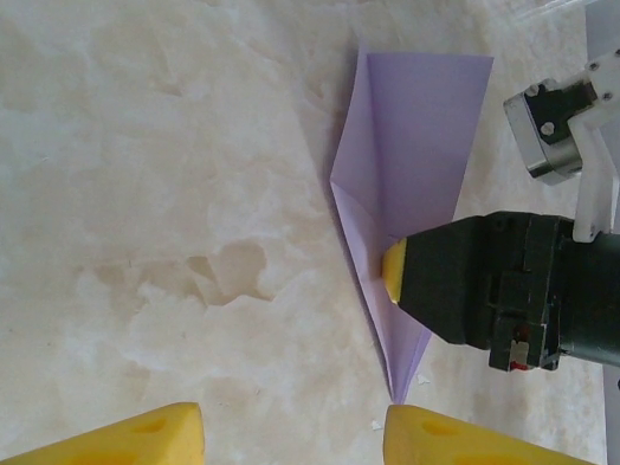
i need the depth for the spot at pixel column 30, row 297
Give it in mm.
139 mm

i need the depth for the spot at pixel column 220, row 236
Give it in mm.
193 mm

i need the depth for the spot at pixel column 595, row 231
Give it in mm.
195 mm

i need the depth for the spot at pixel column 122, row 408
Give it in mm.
156 mm

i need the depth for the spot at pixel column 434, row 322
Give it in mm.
221 mm

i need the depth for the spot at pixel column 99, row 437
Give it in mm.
72 mm

